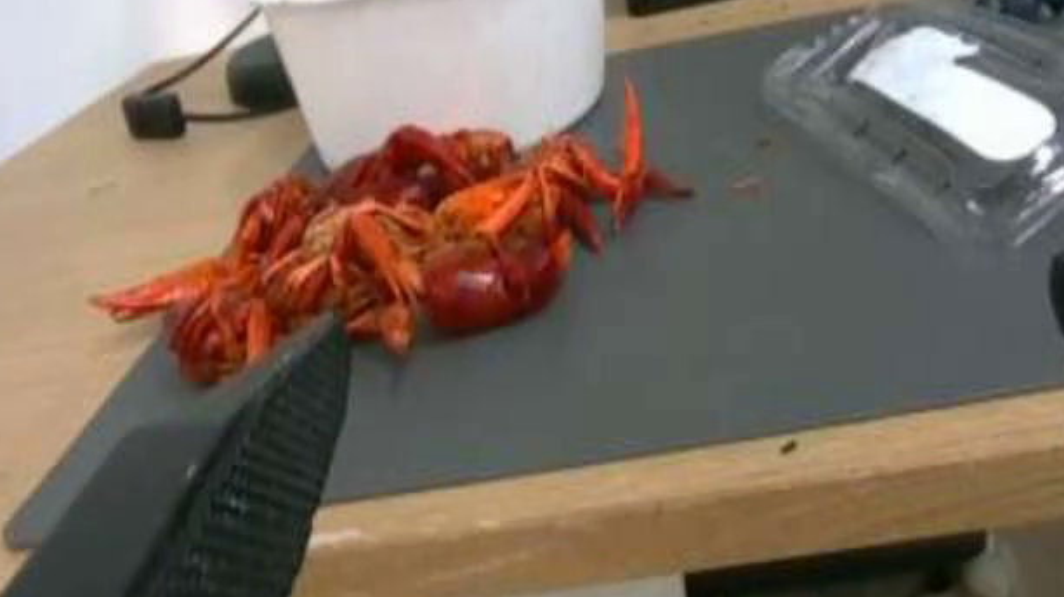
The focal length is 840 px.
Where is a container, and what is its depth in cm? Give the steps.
Location: (453, 18)
Opposite edges: (283, 57), (602, 8)
Apparent span = sqrt((602 - 283)^2 + (57 - 8)^2) = 323 px
True span: about 18.7 cm
Depth = focal length * true span / apparent span = 840 * 18.7 / 323 = 48.6 cm
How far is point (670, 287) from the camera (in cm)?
35.1
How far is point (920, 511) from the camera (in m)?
0.253
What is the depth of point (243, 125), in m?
0.642
